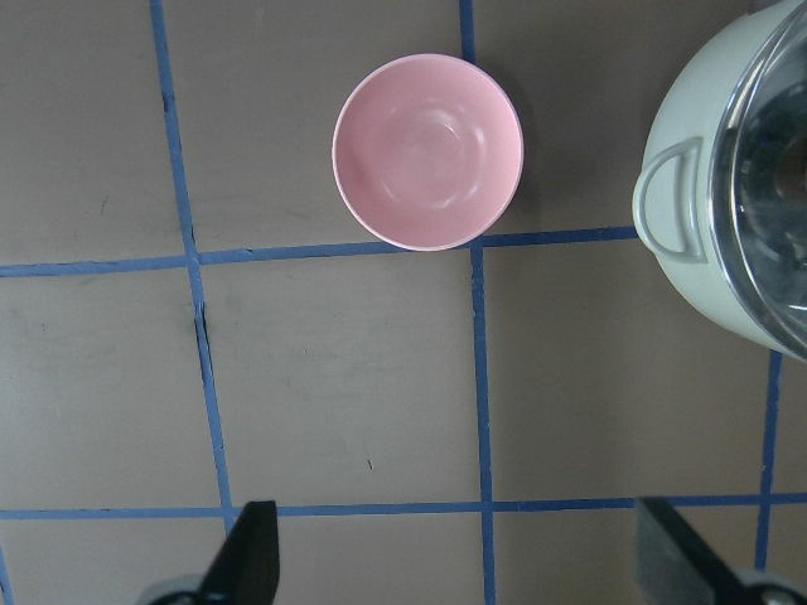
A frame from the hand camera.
Input: What is the two-direction offset between the gripper axis and the pot seen at (721, 192)? Reply in plain English.
Output: Depth aside, aligning with the pot seen at (721, 192) needs a move of 16.7 cm right and 10.3 cm up.
Input: Work out how far left or right the lid seen at (758, 194) is from the claw. Reply in plain English.
Output: The arm's lateral step to align the jaws with the lid seen at (758, 194) is 23.3 cm right.
Input: What distance separates the lid seen at (758, 194) from the camera? Reply in plain English.
Output: The camera is separated from the lid seen at (758, 194) by 40.6 cm.
Input: Does the TCP fall short of the pot seen at (721, 192) after 8.9 cm along its heading? True or false?
Output: true
